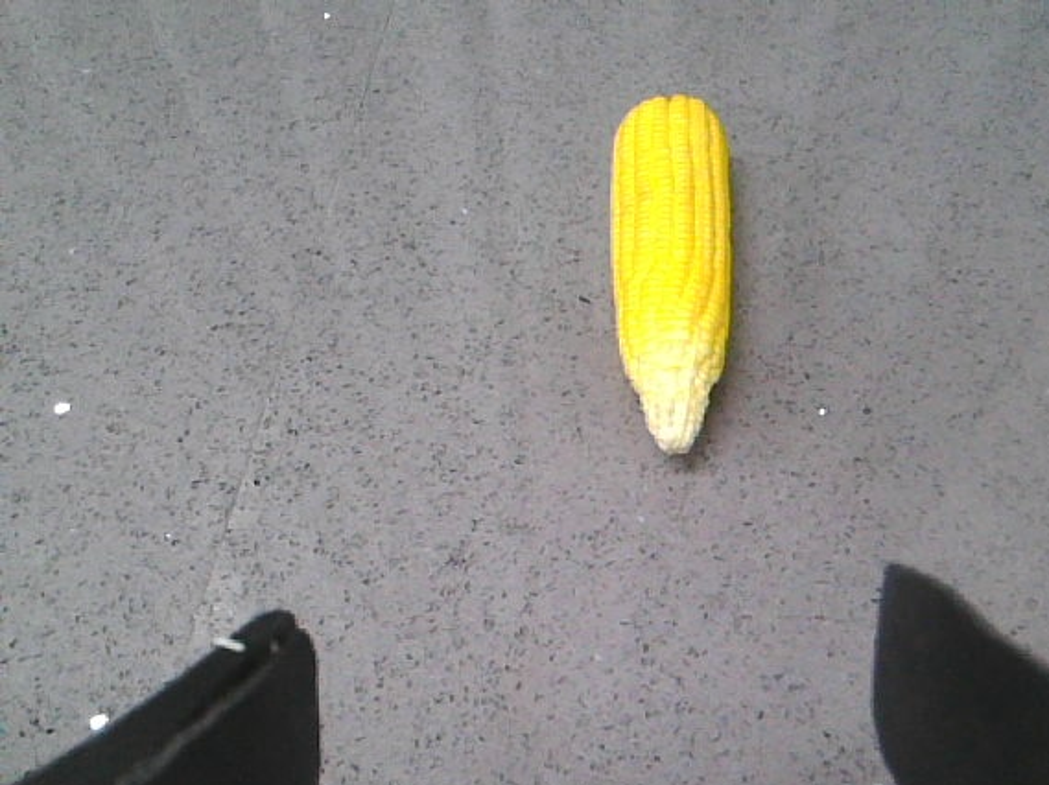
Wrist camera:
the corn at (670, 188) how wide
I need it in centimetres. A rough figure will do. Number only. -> 4
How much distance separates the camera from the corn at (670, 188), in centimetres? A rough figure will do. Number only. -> 37
